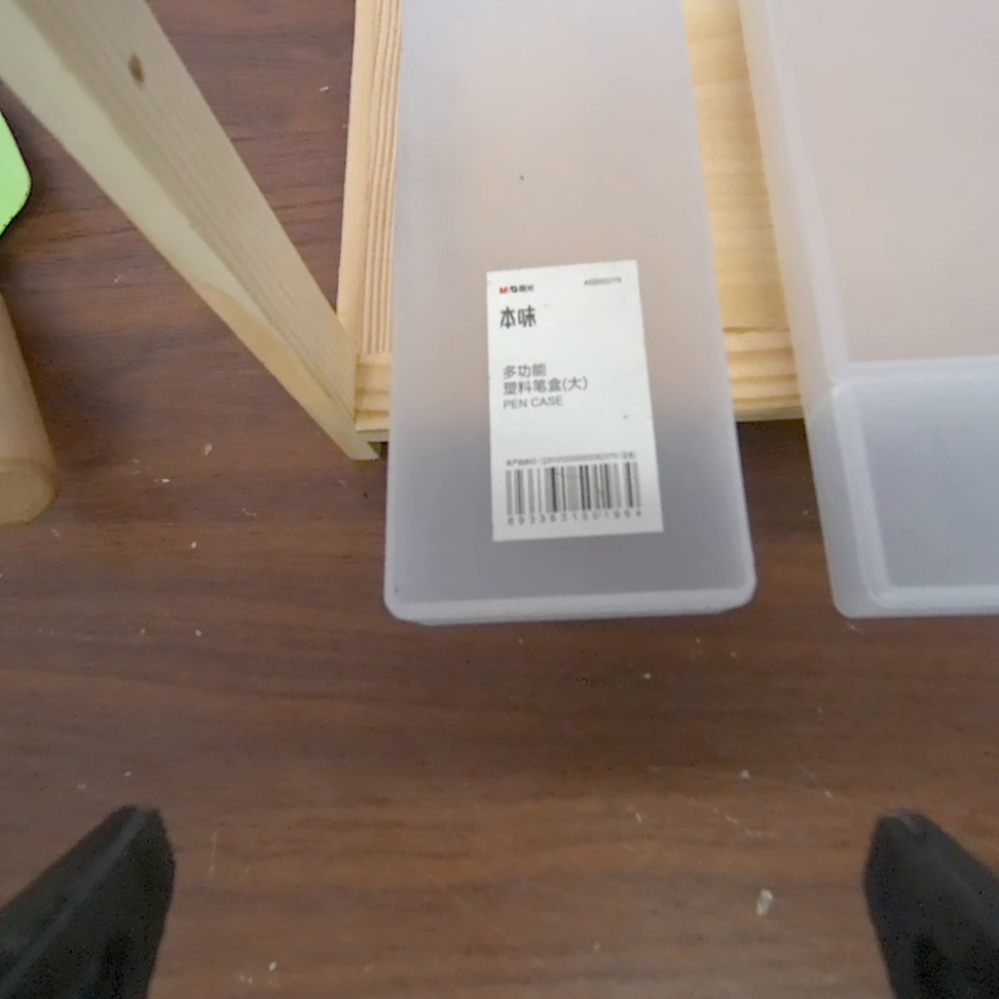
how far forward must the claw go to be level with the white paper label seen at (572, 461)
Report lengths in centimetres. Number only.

5.5

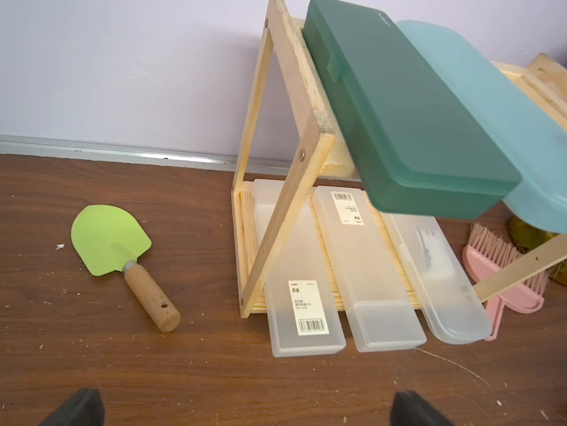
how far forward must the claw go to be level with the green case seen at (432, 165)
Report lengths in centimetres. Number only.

6.6

